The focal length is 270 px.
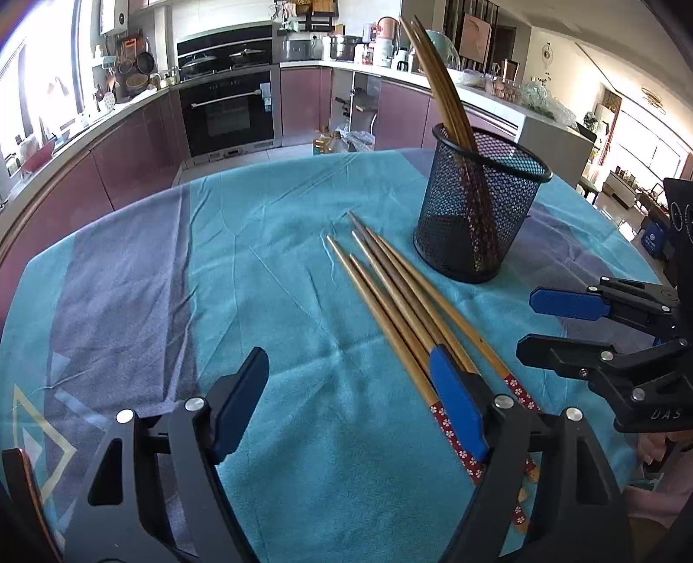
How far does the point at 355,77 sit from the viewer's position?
1.310m

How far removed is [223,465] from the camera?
0.100 m

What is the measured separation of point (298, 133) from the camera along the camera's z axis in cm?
213.5

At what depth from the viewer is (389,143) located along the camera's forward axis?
1.218 m

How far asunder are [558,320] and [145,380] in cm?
30.8

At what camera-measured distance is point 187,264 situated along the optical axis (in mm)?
186

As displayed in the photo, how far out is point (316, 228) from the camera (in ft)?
0.729

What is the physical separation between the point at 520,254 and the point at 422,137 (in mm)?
918

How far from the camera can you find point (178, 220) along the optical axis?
216 millimetres

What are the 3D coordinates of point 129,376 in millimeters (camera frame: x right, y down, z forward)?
(-143, 63, 121)

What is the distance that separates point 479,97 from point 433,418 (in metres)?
0.850

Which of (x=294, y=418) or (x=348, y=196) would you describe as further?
(x=348, y=196)

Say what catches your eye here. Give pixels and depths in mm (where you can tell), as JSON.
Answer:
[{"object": "black mesh holder", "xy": [478, 204]}, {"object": "built-in oven", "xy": [227, 112], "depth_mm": 1721}]

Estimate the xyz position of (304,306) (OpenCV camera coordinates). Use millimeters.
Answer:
(-28, 17, 171)

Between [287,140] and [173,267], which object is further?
[287,140]

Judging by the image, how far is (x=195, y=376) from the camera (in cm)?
13.1

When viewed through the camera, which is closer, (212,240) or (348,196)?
(212,240)

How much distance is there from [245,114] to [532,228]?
2.303m
